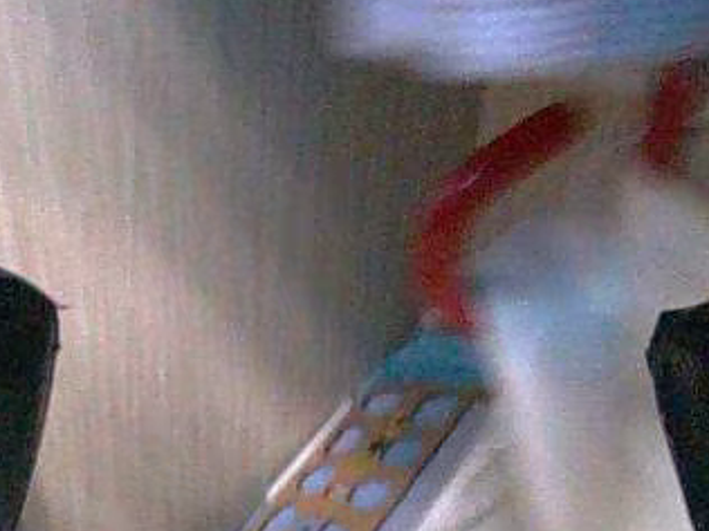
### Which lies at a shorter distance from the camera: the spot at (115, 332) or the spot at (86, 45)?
the spot at (86, 45)

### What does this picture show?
It shows a blurry close view, between two dark gripper fingers, of a spotted long object and a curved red piece on a beige surface.

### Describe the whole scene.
A long object with a spotted face and a teal end lies at an angle on a pale beige surface, with a curved red piece just beyond it. Blurry whitish and pale blue shapes are on the right and at the top. Dark gripper fingers show at the left and right edges.

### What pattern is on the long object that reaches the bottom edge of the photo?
It has rows of pale, rounded spots on an orange-brown background.

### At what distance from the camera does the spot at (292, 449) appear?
70.3 centimeters

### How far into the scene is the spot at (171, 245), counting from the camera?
51.2 centimeters

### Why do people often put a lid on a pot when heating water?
A lid keeps the heat in, so the water boils sooner.

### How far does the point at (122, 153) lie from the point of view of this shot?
45.8 centimeters

